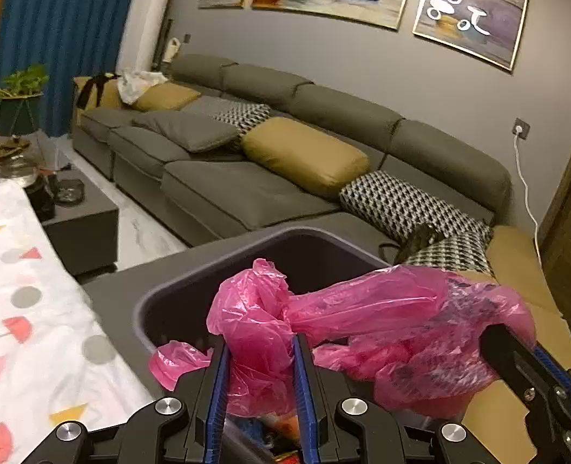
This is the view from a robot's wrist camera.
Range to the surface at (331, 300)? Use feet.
About 0.4 ft
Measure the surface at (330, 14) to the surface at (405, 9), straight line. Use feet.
About 1.6 ft
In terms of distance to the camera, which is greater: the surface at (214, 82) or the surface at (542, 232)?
The surface at (214, 82)
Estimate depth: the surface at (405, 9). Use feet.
About 5.0 ft
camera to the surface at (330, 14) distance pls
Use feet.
About 5.9 ft
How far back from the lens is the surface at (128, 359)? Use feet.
About 0.8 ft
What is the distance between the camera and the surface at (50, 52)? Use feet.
About 6.8 ft
